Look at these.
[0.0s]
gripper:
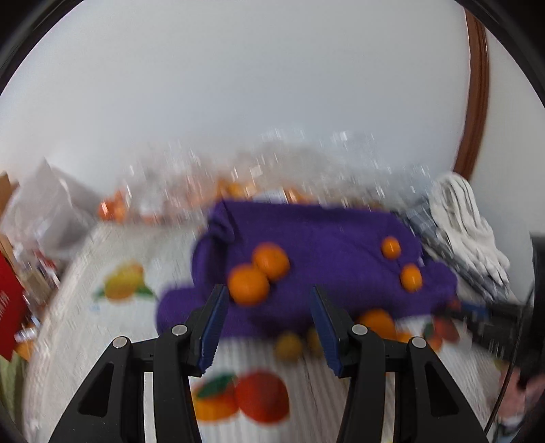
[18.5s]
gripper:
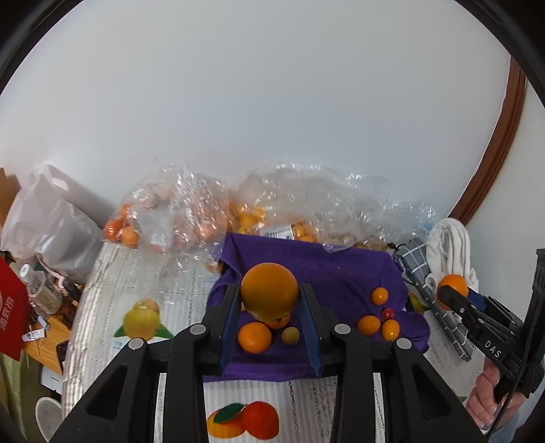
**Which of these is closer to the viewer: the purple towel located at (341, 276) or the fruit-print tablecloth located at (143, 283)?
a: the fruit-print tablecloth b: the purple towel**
a

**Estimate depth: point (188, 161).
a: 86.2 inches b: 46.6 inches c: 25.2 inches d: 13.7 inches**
d

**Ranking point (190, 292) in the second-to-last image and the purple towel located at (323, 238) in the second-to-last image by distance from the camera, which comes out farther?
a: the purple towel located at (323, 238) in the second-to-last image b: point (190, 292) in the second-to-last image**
a

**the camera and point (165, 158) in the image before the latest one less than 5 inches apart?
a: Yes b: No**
b

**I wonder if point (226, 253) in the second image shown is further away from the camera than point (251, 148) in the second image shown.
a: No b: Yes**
a

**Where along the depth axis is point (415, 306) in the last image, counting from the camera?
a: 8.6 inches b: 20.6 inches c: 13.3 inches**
c

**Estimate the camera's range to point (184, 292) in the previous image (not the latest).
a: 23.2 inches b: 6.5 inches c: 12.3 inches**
b

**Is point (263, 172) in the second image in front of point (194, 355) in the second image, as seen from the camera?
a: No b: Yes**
a

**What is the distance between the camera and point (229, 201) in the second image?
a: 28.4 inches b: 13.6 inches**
b

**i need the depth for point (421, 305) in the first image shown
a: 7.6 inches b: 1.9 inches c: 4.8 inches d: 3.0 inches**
a

